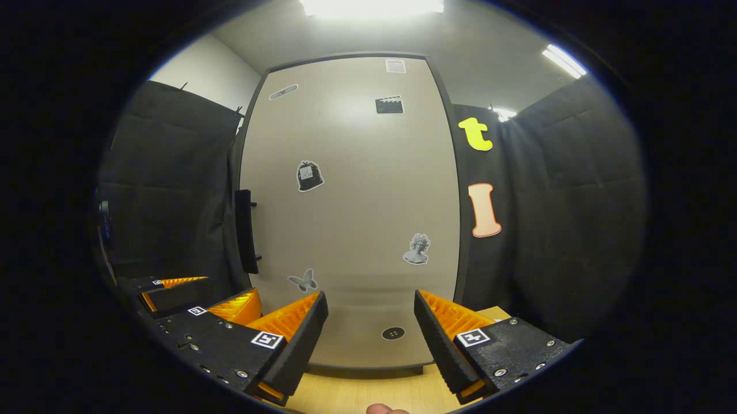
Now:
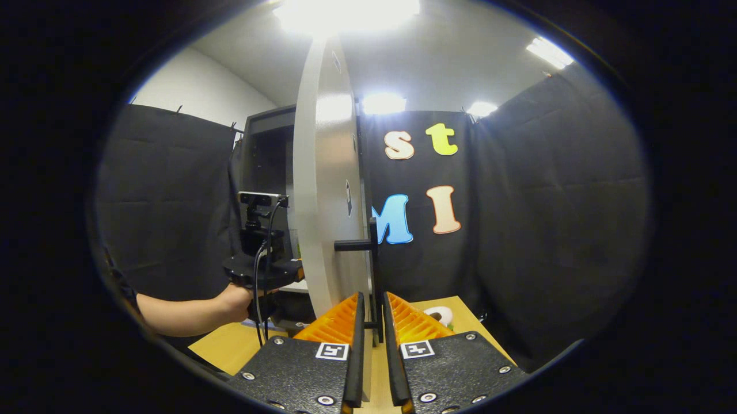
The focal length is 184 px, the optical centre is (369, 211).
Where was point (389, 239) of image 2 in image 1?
hidden
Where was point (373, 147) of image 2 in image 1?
hidden
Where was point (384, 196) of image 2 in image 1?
hidden
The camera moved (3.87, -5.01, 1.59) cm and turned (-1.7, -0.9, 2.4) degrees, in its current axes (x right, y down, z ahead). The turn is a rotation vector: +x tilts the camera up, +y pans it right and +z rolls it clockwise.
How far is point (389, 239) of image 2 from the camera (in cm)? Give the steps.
Match in image 1: hidden, so can't triangulate
Estimated depth ≈ 95.7 cm
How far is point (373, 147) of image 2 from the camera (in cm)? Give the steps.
Match in image 1: hidden, so can't triangulate
Estimated depth ≈ 108.4 cm
